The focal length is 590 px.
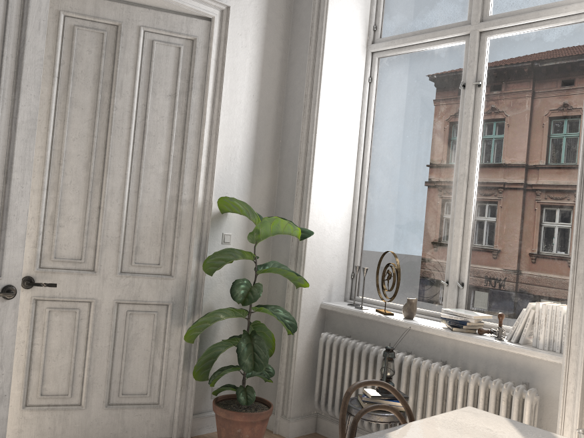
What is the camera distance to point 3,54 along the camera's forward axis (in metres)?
3.07

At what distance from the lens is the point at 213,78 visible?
3971mm

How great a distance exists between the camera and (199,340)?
396 cm

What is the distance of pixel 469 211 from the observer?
12.6 ft

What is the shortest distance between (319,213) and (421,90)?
113cm

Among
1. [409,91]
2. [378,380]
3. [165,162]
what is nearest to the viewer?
[378,380]

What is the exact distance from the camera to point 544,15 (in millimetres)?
3540

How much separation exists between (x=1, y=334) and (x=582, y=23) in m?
3.68

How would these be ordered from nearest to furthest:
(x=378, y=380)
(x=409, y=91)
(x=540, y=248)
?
(x=378, y=380) < (x=540, y=248) < (x=409, y=91)

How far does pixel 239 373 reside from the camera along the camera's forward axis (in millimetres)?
4293

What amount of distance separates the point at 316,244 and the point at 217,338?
3.15 ft

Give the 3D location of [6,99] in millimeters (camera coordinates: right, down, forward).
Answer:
(-1522, -638, 3107)

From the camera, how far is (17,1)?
3.12 m

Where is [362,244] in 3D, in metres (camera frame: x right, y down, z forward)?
(0.53, 0.19, 4.46)

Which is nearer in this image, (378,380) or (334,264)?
(378,380)

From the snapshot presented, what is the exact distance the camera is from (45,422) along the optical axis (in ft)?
12.0

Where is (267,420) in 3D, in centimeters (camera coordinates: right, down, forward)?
(-16, 128, 377)

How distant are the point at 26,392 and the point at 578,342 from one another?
3.13 m

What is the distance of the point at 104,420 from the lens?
3774 mm

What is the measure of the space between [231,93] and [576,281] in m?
2.46

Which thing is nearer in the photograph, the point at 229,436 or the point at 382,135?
the point at 229,436

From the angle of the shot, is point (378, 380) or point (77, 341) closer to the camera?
point (378, 380)

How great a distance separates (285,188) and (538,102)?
178 cm
